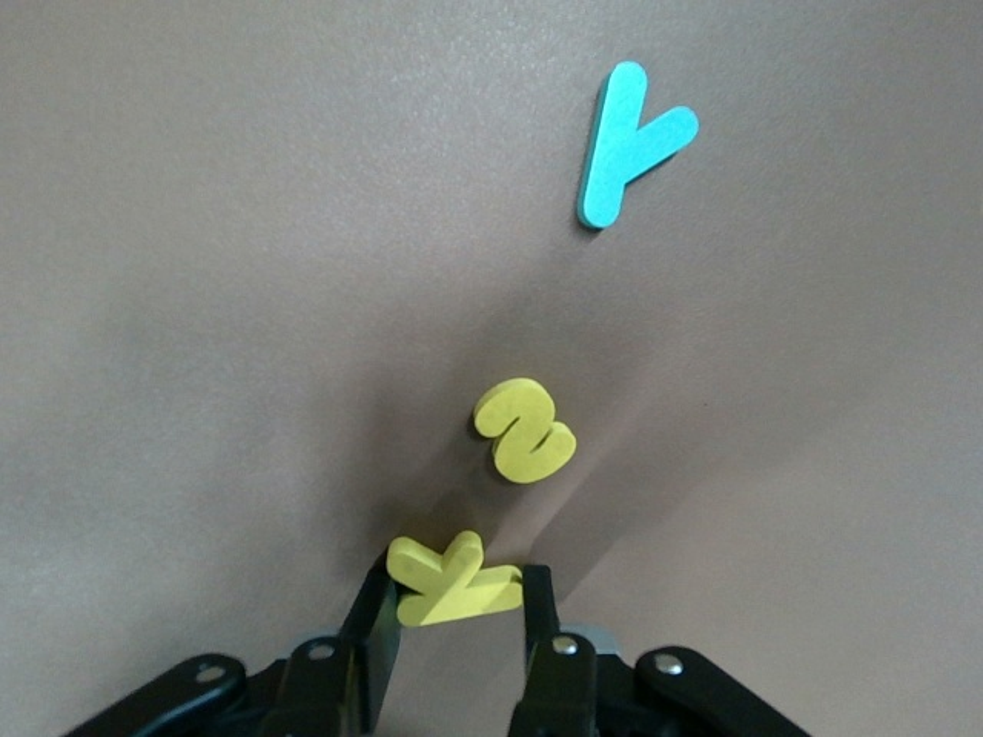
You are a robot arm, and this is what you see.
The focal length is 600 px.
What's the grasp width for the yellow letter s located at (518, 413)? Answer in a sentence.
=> The width of the yellow letter s located at (518, 413) is 1.6 cm.
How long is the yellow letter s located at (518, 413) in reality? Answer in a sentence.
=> The span of the yellow letter s located at (518, 413) along its longest direction is 2.6 cm.
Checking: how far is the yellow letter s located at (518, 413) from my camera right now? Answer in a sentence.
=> In this image, the depth of the yellow letter s located at (518, 413) is roughly 14.3 cm.
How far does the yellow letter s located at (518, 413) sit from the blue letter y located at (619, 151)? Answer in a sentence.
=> Measured in 3D, the distance from the blue letter y located at (619, 151) to the yellow letter s located at (518, 413) is 6.4 cm.
